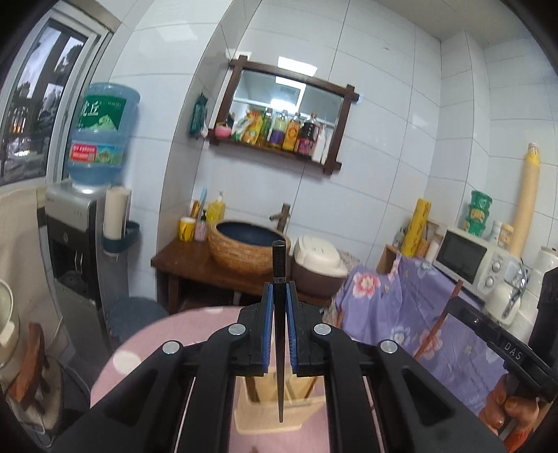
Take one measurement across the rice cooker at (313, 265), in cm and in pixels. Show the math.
Physical span ≈ 23.3 cm
Edges: (292, 261), (347, 274)
Span in pixels = √((347 − 292)² + (274 − 261)²) = 57 px
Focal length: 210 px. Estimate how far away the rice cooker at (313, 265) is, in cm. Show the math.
Depth = focal length × physical span / span in pixels = 210 × 23.3 / 57 = 85.8 cm
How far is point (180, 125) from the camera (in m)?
0.721
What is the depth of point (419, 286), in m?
0.924
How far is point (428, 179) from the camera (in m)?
1.221
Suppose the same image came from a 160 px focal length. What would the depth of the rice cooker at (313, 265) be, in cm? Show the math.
Depth = focal length × physical span / span in pixels = 160 × 23.3 / 57 = 65.4 cm
